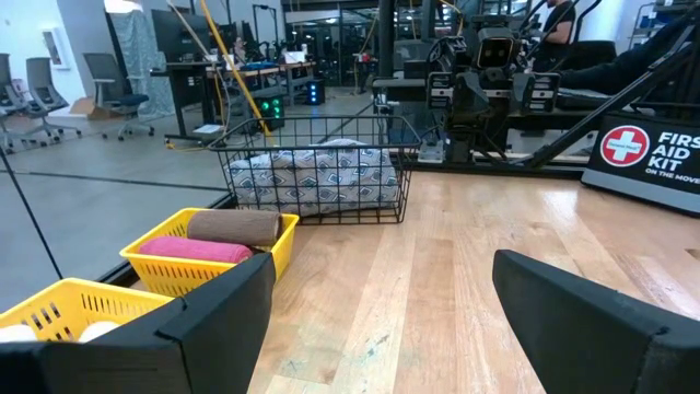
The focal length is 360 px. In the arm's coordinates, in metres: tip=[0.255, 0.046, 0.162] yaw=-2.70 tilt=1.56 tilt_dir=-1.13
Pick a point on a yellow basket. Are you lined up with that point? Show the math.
Yellow basket: pixel (171, 275)
Spot straight below the gripper: below the picture
Gap right in the picture: about -0.185 m
Gap up in the picture: about 0.190 m
Picture right, in the arm's axes = (cos(yaw), sin(yaw)) = (cos(-2.70), sin(-2.70)) = (-0.904, -0.427)
Picture up, in the arm's axes = (-sin(yaw), cos(yaw)) = (0.427, -0.904)
Move = gap right * picture right + gap up * picture up = -0.185 * (-0.904, -0.427) + 0.190 * (0.427, -0.904) = (0.248, -0.093) m
Target = tip + move = (0.255, 0.046) + (0.248, -0.093) = (0.503, -0.047) m
Length of the move = sqrt(0.248^2 + (-0.093)^2) = 0.265 m
Lined up (within 0.02 m)? 0.265 >= 0.02, so no
